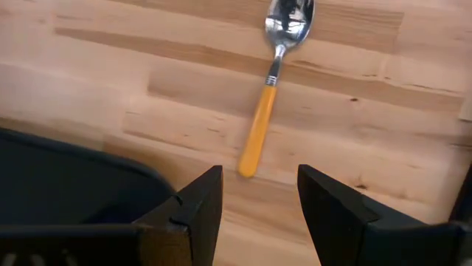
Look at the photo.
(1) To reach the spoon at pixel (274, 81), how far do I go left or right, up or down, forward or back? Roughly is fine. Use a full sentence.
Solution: Getting the fingertips onto the spoon at pixel (274, 81) requires moving 2 cm to the right, 2 cm up and 14 cm forward.
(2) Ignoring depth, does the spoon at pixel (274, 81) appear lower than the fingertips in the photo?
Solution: No.
